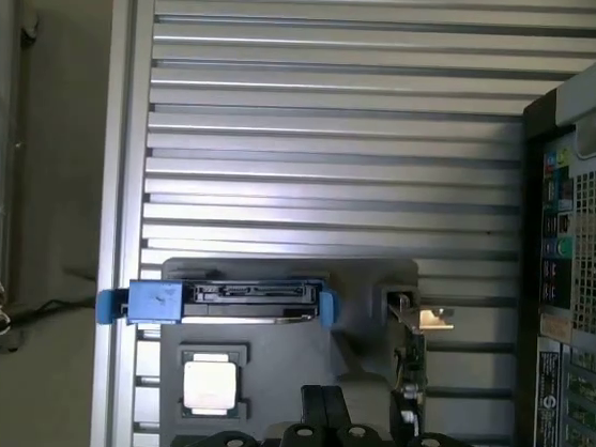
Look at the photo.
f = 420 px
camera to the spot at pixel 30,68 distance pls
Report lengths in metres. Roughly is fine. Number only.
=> 1.24
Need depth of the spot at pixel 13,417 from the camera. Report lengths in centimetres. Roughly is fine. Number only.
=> 116
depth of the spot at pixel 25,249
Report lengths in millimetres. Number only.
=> 1190
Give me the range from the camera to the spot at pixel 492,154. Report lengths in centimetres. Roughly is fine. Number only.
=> 37
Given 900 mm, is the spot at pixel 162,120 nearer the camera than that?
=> Yep
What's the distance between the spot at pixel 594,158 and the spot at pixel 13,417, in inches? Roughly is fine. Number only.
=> 58
